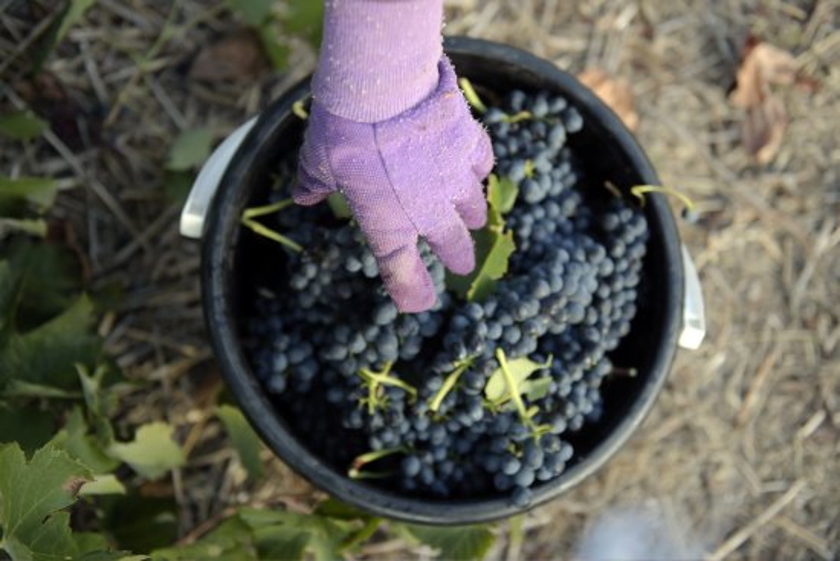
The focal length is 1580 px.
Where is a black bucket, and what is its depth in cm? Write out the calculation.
Position in the image: (633, 350)
Endpoints: (206, 304), (683, 272)
Apparent size = sqrt((683 - 206)^2 + (304 - 272)^2) = 478 px
Physical size ≈ 31.4 cm
Distance = focal length * physical size / apparent size = 1580 * 31.4 / 478 = 103.8 cm
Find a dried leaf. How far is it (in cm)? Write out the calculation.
Position in the image: (762, 100)
Endpoints: (761, 164), (765, 43)
Apparent size = sqrt((765 - 761)^2 + (164 - 43)^2) = 121 px
Physical size ≈ 10.2 cm
Distance = focal length * physical size / apparent size = 1580 * 10.2 / 121 = 133.2 cm
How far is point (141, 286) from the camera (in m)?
1.245
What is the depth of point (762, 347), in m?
1.321
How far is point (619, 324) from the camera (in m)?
1.047
